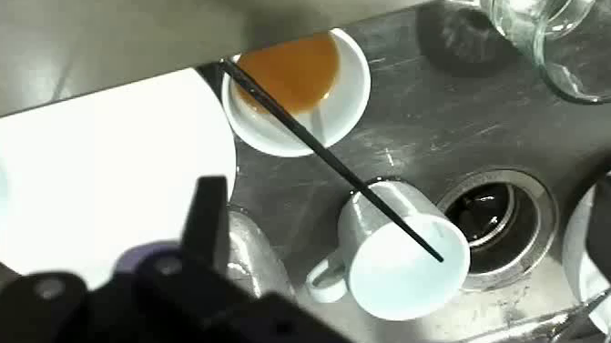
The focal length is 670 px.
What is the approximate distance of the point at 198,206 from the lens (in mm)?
142

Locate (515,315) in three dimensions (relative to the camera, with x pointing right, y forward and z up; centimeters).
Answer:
(19.8, 64.4, -13.5)

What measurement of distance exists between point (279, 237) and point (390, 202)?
0.10 metres

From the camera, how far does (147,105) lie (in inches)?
16.24

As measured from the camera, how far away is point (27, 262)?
0.43 m

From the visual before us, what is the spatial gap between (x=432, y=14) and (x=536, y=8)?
10.1 centimetres

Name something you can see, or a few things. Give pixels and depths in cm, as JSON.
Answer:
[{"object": "mug", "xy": [408, 264], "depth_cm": 50.8}]

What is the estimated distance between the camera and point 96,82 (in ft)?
0.83

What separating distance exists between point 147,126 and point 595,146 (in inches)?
14.99

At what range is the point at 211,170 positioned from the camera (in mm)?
441

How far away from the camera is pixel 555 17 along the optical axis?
1.391 feet

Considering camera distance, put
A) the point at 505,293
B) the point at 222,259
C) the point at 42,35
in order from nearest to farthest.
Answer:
the point at 222,259 < the point at 42,35 < the point at 505,293

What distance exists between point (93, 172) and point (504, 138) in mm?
331

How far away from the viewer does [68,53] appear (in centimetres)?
24.7

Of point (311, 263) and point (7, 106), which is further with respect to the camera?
point (311, 263)

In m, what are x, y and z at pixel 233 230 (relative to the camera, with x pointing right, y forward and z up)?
(-0.055, 0.513, -0.045)

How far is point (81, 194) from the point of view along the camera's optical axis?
0.44 m

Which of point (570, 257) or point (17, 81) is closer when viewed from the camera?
point (17, 81)
